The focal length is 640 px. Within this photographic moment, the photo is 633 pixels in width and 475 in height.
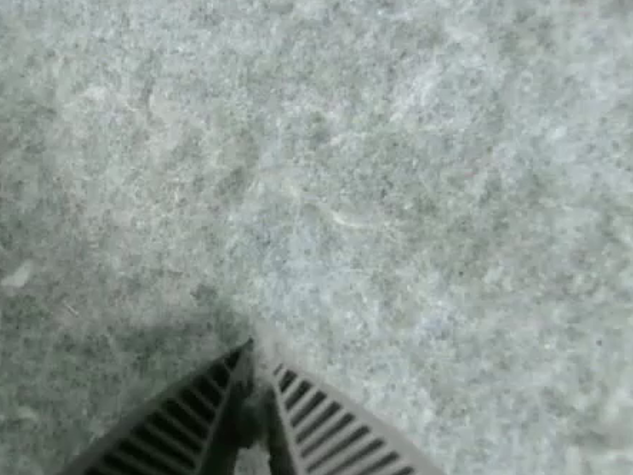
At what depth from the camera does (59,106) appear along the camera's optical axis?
0.15 m

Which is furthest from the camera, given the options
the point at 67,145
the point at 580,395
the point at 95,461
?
the point at 67,145

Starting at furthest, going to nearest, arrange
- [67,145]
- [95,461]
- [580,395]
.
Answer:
[67,145], [580,395], [95,461]

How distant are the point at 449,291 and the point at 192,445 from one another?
6.2cm

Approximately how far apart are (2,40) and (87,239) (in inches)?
2.15

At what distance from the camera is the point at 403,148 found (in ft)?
0.45

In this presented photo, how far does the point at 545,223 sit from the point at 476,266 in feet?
0.05

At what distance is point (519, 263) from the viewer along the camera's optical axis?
0.13 m

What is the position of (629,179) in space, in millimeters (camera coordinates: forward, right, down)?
(131, 61, -11)

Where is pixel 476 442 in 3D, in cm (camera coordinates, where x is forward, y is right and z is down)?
(13.0, 3.2, 4.1)

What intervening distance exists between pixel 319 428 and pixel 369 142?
6.5cm

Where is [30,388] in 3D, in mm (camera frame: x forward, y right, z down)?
(145, -66, 35)

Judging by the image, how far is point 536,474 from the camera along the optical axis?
12.7 centimetres

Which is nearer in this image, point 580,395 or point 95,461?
point 95,461

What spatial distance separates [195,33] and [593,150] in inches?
3.52

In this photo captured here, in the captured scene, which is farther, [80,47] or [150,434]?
[80,47]

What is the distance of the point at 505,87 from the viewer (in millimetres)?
137

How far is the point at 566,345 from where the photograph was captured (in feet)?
0.42

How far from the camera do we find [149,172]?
146 millimetres

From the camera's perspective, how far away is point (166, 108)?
147 mm

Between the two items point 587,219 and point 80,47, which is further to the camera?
point 80,47

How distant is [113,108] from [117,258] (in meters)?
0.04

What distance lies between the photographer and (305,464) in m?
0.09
